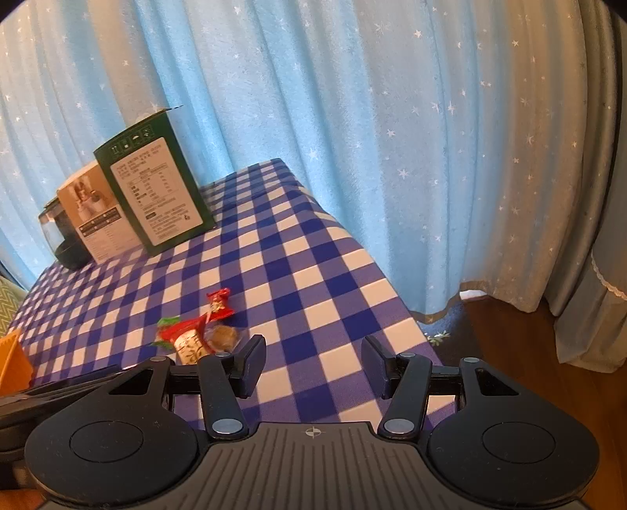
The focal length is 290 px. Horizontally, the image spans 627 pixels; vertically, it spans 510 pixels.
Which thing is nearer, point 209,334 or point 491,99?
point 209,334

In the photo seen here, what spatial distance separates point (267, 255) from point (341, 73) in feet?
1.583

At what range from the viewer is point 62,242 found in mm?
490

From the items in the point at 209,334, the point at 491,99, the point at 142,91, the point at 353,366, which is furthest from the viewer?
the point at 491,99

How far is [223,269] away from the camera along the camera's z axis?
13.82 inches

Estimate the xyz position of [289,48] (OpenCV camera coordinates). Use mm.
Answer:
(-56, -521, 541)

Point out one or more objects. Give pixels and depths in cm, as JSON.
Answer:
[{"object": "curtain", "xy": [353, 137], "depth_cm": 65.5}]

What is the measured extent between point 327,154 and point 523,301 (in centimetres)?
94.6

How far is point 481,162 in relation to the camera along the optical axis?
0.699m

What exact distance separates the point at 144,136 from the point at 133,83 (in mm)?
316

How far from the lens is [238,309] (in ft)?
0.975

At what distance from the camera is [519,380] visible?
80.6cm

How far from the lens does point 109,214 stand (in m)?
0.444

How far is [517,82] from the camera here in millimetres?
529

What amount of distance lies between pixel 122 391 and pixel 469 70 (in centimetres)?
82.4

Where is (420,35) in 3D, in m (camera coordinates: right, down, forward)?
(0.234, -0.515, 0.453)

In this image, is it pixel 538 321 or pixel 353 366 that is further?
pixel 538 321

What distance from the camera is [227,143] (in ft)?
2.092
